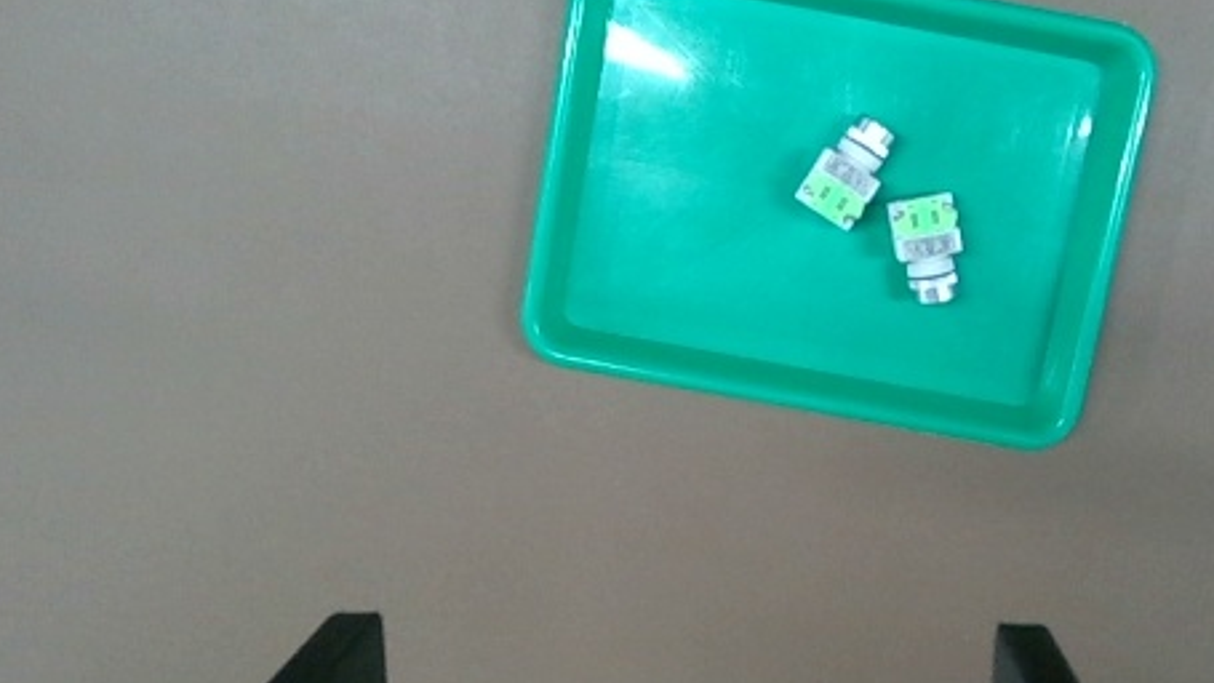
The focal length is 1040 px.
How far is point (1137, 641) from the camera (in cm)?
66.5
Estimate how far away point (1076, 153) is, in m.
0.619
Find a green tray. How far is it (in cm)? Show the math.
Position in the image: (713, 68)
Edges: (550, 141), (1117, 244)
Span in pixels = √((1117 − 550)² + (244 − 141)²) = 576 px
True span ≈ 33.7 cm
Depth = focal length × true span ÷ span in pixels = 1040 × 33.7 ÷ 576 = 60.8 cm
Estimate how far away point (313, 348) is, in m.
0.640
